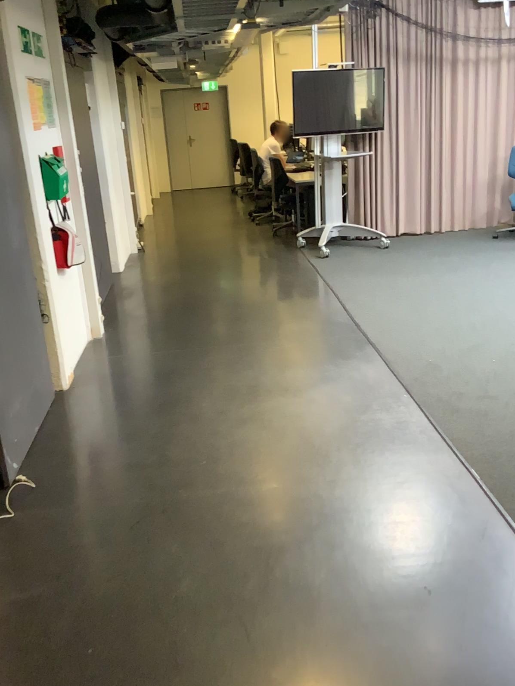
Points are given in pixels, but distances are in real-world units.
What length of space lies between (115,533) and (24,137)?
227cm

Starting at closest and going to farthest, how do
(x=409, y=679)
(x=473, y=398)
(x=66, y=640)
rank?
(x=409, y=679), (x=66, y=640), (x=473, y=398)

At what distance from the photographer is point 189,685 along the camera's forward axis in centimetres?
199

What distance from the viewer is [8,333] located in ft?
10.9

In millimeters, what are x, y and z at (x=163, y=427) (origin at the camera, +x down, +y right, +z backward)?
(439, -488, -3581)

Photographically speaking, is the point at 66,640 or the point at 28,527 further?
the point at 28,527

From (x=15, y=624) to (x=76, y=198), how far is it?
315 cm

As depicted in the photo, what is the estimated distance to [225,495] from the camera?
292 cm

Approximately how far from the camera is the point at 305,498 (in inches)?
113

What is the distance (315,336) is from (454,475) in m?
1.97

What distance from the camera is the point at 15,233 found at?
3466 mm

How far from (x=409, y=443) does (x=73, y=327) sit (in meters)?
2.40

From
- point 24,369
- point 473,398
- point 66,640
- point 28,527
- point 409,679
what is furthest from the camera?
point 473,398

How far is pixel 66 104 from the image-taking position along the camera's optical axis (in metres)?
4.62

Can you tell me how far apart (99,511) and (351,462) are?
3.67 feet

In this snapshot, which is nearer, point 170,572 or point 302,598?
point 302,598

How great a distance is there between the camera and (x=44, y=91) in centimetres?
422

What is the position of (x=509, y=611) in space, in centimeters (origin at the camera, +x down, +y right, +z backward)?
(84, 79, -220)

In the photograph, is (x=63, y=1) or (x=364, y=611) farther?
(x=63, y=1)

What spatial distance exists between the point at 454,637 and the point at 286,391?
6.45 ft

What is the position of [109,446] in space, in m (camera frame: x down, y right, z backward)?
(0.51, -0.74, -3.41)

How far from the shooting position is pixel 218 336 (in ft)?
16.2

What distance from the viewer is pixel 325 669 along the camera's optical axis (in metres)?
2.02
